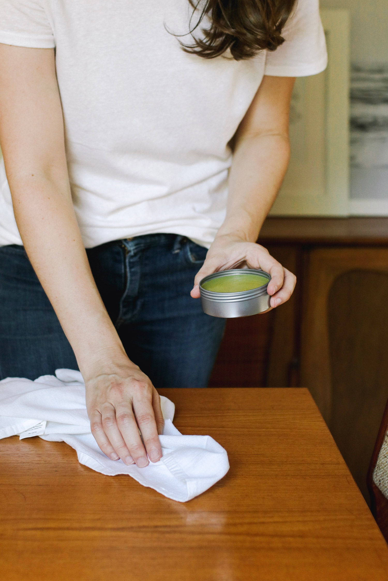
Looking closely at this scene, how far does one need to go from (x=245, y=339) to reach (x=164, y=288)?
0.82m

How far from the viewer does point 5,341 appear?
35.7 inches

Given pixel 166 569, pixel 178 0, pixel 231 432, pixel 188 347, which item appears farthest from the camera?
pixel 188 347

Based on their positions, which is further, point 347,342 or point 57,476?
point 347,342

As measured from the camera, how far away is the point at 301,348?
5.65 feet

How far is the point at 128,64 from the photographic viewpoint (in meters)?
0.81

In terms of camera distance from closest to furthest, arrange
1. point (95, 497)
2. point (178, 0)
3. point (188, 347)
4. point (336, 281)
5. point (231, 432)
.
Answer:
1. point (95, 497)
2. point (231, 432)
3. point (178, 0)
4. point (188, 347)
5. point (336, 281)

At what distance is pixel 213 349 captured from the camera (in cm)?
108

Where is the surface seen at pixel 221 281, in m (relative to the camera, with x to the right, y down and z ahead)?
(0.04, -0.01, 0.77)

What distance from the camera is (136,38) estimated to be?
804mm

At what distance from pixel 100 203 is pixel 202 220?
0.20 meters

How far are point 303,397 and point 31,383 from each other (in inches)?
16.9

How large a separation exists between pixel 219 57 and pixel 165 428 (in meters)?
0.63

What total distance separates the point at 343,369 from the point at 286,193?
69 cm

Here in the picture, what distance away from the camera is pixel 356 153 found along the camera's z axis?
1933 mm

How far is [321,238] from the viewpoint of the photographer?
62.1 inches

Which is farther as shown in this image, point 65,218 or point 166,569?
point 65,218

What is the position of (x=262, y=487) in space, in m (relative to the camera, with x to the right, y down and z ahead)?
(0.08, 0.23, 0.57)

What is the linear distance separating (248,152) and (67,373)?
56 centimetres

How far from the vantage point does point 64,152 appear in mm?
822

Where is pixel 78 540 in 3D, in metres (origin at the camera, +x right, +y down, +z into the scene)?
(-0.11, 0.25, 0.49)

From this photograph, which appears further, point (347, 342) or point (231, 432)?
point (347, 342)

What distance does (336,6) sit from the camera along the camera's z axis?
184cm
